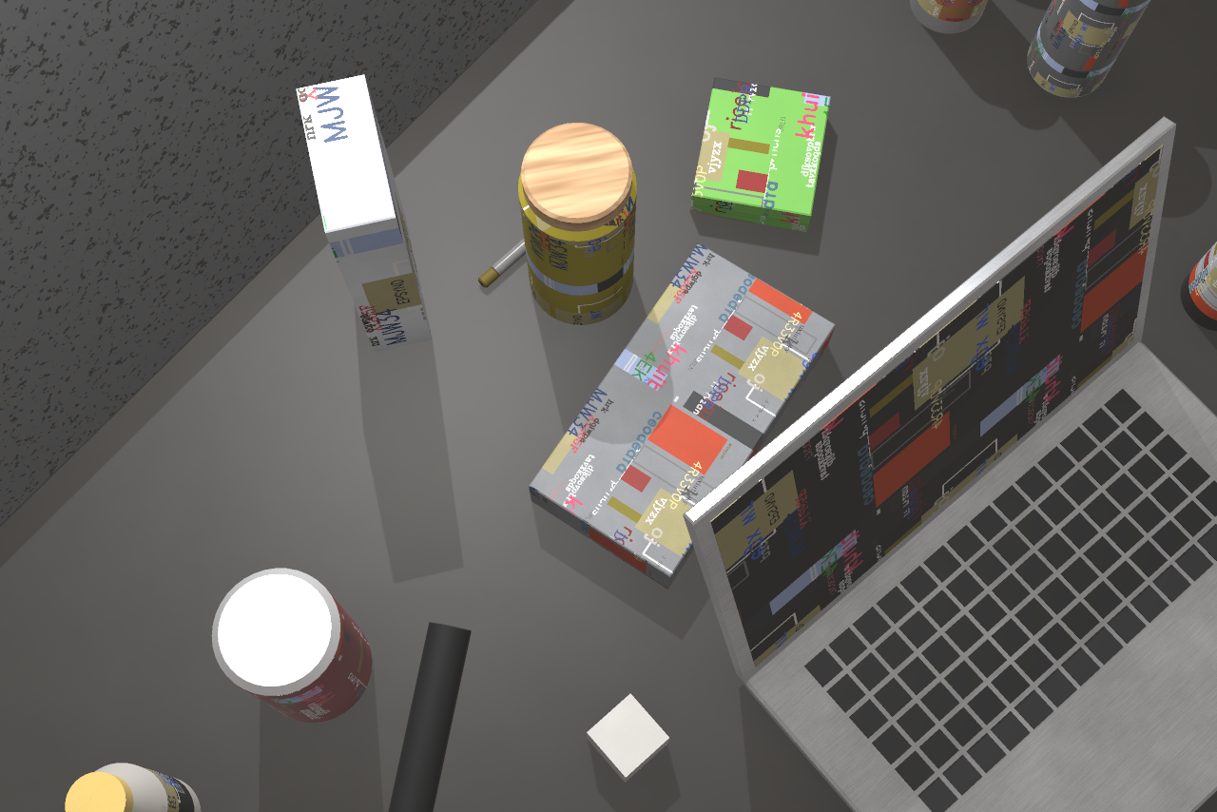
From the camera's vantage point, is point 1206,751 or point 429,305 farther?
point 429,305

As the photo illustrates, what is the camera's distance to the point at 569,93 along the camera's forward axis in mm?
1032

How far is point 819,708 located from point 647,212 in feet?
1.089

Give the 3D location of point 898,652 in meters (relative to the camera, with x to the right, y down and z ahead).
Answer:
(0.168, 0.143, 0.903)

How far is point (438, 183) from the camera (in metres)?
1.012

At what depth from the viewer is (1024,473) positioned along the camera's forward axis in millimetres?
938

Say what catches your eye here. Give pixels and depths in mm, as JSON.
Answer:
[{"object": "can", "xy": [292, 646], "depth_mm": 795}, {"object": "jar", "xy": [578, 222], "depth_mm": 838}]

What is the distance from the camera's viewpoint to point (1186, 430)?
3.106ft

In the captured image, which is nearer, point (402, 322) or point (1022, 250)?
point (1022, 250)

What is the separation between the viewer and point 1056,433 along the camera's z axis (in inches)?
37.24

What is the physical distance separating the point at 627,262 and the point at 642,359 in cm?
5.9

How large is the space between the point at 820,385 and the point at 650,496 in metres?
0.139

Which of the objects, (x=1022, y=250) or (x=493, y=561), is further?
(x=493, y=561)

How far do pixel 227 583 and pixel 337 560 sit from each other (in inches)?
2.59

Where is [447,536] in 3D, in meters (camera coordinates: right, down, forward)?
(-0.097, 0.079, 0.938)

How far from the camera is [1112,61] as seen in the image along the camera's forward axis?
99.6cm

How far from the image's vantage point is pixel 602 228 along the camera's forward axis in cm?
85.4

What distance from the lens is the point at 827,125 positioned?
1025 millimetres
